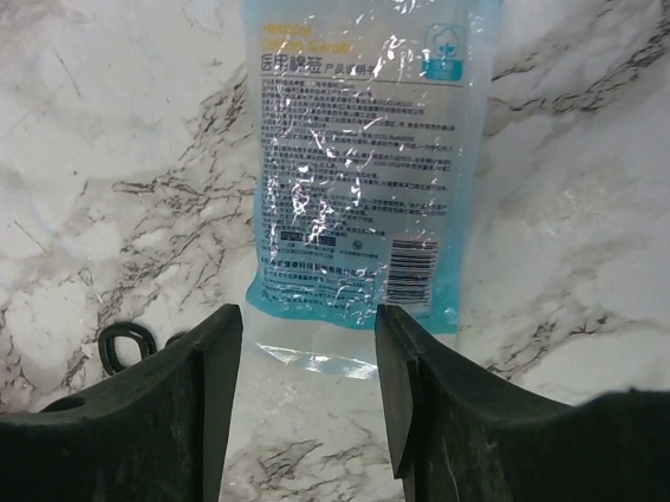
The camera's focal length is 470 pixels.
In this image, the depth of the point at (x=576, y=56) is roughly 6.0 in.
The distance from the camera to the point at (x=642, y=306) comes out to 6.9 in.
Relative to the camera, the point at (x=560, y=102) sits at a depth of 6.2 in.
